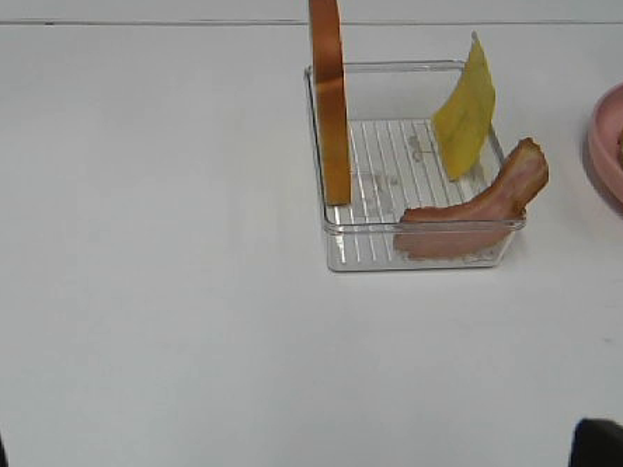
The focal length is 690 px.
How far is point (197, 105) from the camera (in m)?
0.605
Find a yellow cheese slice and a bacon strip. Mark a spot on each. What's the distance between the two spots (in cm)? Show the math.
Yellow cheese slice: pixel (463, 118), depth ≈ 54.3 cm
Bacon strip: pixel (522, 177), depth ≈ 45.1 cm
Gap across the image ≈ 6.3 cm
Depth gap = 54.3 - 45.1 = 9.2 cm
Total distance = sqrt(gap across the image^2 + depth gap^2) = sqrt(6.3^2 + 9.2^2) = 11.2 cm
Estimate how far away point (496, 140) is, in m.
0.522
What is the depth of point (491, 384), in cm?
42.5
